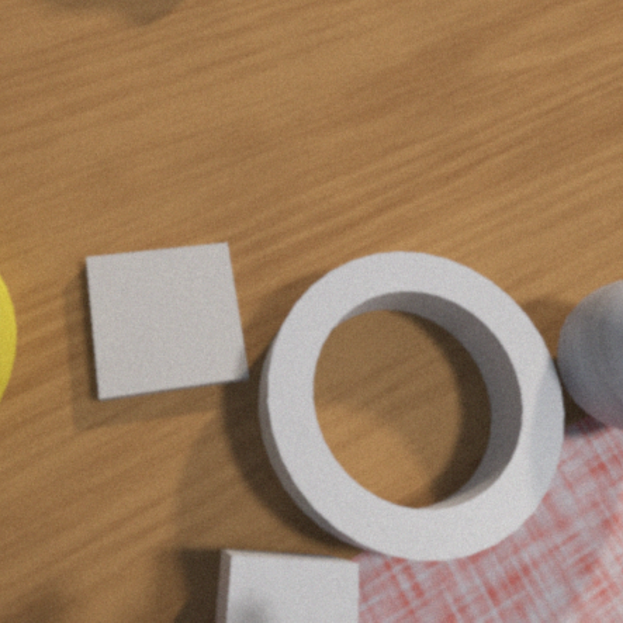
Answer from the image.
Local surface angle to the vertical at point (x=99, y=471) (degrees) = 90
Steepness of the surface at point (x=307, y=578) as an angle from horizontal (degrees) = 0
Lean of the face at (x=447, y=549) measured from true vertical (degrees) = 90
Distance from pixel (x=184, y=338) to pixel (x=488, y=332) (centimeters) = 11
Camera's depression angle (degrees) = 70
